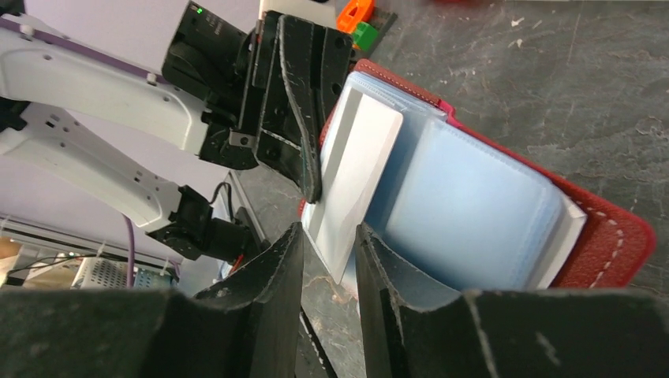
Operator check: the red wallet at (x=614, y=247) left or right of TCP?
Right

